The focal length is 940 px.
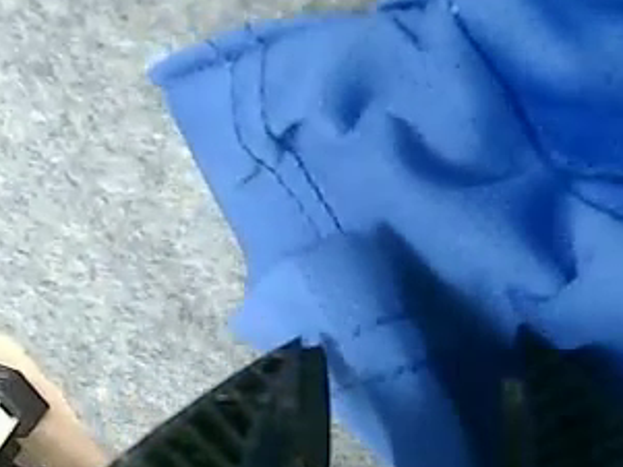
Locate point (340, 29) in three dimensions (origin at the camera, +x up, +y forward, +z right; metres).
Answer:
(0.027, 0.125, 0.004)

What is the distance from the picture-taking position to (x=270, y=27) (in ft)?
0.43

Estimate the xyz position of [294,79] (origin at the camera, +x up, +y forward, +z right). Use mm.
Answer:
(21, 128, -2)

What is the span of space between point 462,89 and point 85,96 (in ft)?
0.22

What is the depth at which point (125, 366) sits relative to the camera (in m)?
0.20

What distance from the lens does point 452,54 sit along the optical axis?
0.12 meters

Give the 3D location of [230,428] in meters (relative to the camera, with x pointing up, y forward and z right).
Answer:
(-0.024, 0.115, -0.010)

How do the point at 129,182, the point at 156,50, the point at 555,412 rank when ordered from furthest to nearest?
the point at 129,182
the point at 156,50
the point at 555,412

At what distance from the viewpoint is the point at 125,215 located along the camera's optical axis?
0.565ft

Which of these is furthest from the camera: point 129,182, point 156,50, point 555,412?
point 129,182

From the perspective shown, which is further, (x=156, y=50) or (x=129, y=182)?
(x=129, y=182)

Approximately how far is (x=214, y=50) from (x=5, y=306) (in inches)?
3.72

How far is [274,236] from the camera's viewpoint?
0.457ft

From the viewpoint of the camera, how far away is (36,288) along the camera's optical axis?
0.645ft

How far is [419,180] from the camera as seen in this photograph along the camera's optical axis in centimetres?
12.3

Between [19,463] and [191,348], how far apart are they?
0.312 ft

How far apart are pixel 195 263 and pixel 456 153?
6.7cm

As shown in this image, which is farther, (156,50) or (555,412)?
(156,50)

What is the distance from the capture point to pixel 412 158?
12.3cm

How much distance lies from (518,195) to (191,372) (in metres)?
0.10

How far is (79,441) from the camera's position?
23.9cm
